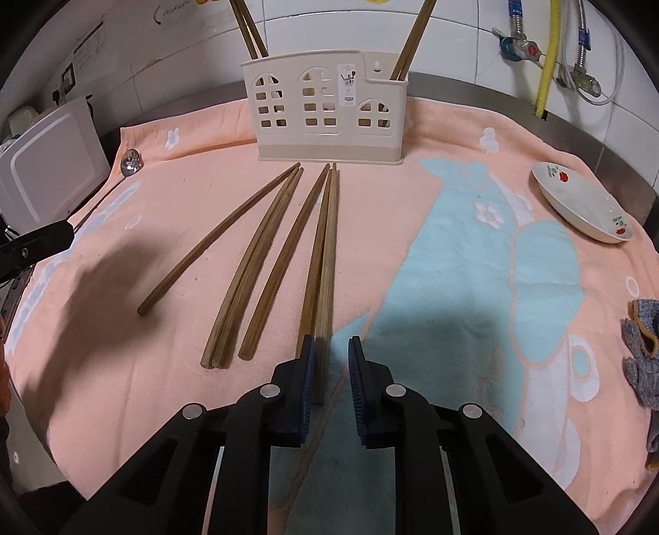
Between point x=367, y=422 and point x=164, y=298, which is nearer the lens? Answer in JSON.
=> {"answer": "point x=367, y=422"}
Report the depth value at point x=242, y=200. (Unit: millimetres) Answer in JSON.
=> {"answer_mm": 239}
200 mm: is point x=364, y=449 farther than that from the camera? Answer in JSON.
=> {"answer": false}
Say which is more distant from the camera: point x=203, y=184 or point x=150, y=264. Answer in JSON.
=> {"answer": "point x=203, y=184"}
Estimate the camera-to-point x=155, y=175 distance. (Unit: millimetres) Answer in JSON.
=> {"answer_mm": 339}
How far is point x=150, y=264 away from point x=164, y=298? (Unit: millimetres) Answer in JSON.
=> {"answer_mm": 55}
